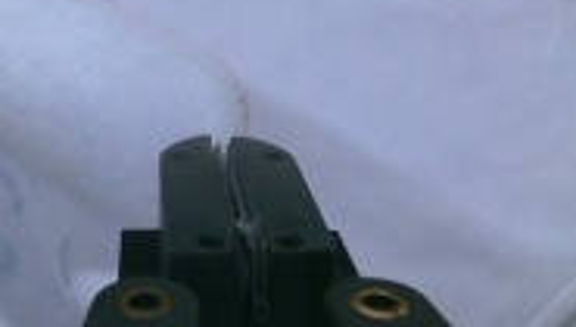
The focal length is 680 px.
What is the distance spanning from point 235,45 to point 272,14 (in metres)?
0.026

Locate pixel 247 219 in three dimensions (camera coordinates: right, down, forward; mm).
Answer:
(-6, 7, 89)

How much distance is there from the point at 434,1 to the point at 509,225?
0.118 metres

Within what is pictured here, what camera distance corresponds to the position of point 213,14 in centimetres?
32.3

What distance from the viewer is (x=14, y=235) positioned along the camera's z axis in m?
0.251

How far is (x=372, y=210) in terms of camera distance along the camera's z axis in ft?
0.796

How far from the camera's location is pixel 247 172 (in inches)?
3.93

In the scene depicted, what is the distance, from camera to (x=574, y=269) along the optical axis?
0.223 m

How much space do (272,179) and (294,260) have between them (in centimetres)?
2.1

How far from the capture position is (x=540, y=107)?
264mm

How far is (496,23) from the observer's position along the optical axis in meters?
0.297

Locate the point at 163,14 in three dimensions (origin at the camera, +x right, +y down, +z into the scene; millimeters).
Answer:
(-62, -74, 329)

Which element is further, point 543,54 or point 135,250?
point 543,54

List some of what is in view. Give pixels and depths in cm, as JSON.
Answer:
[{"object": "towel", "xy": [440, 14], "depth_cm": 30.3}]

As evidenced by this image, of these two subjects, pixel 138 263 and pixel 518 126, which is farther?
pixel 518 126

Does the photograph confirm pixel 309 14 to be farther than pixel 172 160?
Yes

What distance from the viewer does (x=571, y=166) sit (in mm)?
247

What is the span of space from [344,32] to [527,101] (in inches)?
3.11
